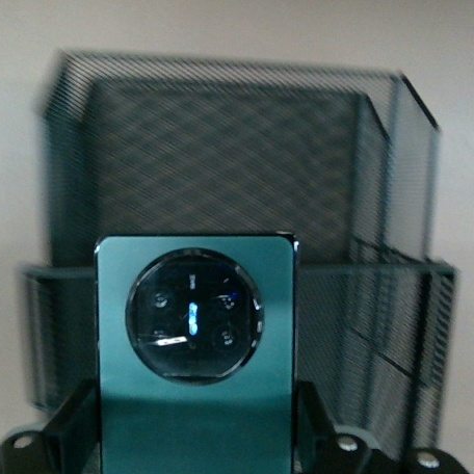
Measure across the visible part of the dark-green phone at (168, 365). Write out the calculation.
Real size: about 6.8 cm
Edges: (99, 365), (293, 365)
Size in the image = 293 - 99 = 194 px
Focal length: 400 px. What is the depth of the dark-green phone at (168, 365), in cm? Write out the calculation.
Distance from the camera = focal length * real size / size in the image = 400 * 6.8 / 194 = 14.0 cm
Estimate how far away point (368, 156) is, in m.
0.362
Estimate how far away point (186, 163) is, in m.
0.358
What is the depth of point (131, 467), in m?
0.142
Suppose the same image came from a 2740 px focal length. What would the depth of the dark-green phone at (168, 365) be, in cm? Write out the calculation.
Distance from the camera = focal length * real size / size in the image = 2740 * 6.8 / 194 = 96.0 cm
